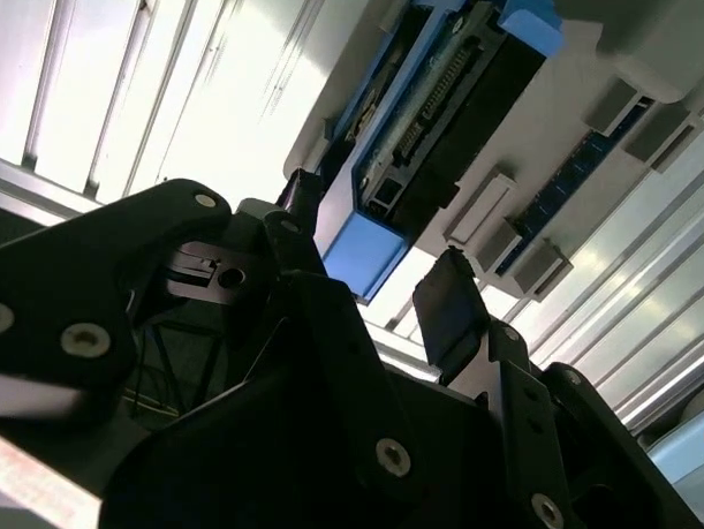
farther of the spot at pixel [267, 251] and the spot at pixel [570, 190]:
spot at pixel [570, 190]
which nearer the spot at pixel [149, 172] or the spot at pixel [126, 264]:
spot at pixel [126, 264]
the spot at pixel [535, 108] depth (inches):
10.9
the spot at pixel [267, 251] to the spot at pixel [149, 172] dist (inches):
9.3
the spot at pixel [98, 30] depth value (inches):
10.0
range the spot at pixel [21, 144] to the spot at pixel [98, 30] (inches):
3.7
